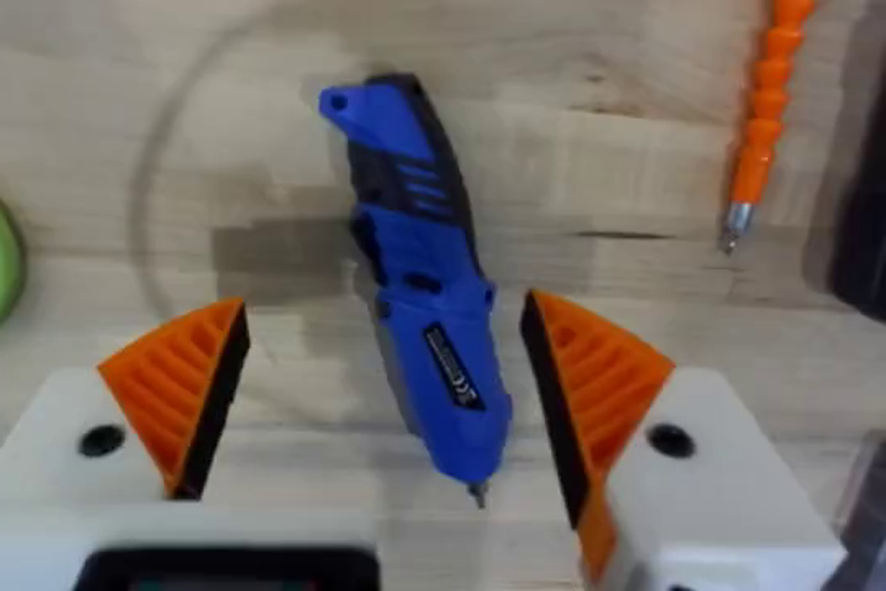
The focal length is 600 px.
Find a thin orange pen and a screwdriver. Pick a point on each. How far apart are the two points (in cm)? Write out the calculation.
Thin orange pen: at (763, 99), depth ≈ 28.6 cm
Screwdriver: at (420, 329), depth ≈ 27.0 cm
Difference in the image plane ≈ 19.7 cm
Depth difference = 28.6 - 27.0 = 1.6 cm
Distance = sqrt(difference in the image plane^2 + depth difference^2) = sqrt(19.7^2 + 1.6^2) = 19.8 cm
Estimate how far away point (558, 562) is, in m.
0.375
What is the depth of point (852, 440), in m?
0.369
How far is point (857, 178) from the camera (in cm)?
31.5
